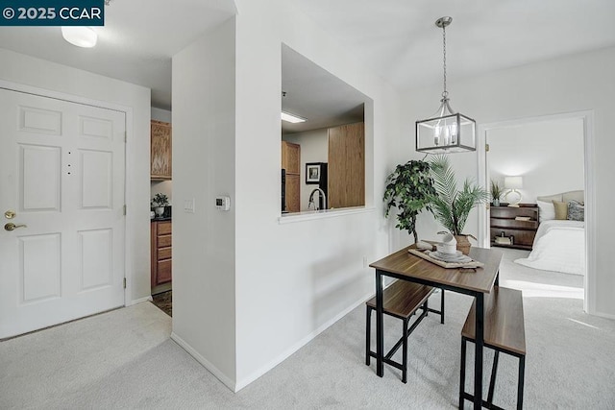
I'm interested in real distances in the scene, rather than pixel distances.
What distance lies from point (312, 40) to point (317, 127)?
2587 millimetres

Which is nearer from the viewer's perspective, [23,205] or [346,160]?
[23,205]

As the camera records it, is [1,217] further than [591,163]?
No

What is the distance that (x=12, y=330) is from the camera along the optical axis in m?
2.33

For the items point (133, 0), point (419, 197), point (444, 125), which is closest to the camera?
point (133, 0)

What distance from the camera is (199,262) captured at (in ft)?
6.64

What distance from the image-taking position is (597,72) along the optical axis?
9.00 feet

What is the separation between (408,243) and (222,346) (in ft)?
9.10

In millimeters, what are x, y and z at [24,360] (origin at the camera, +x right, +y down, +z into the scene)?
(-2053, 1129, 2006)

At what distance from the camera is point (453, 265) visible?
1848 mm

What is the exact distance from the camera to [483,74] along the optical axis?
325 centimetres

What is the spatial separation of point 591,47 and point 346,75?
7.83 ft

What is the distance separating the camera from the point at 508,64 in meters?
3.04

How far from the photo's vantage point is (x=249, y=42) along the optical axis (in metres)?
1.79

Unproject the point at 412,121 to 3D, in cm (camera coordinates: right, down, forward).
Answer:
(143, -114, 376)

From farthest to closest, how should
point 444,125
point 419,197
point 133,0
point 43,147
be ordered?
point 419,197 → point 43,147 → point 444,125 → point 133,0

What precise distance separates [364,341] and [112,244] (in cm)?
267

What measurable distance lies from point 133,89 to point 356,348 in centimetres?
335

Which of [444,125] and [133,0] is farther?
[444,125]

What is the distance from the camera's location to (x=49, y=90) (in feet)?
8.06

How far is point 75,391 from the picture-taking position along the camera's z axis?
1723 mm

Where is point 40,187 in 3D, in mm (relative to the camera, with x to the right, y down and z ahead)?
(-2365, -153, 2453)

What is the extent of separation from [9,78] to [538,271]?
6495mm
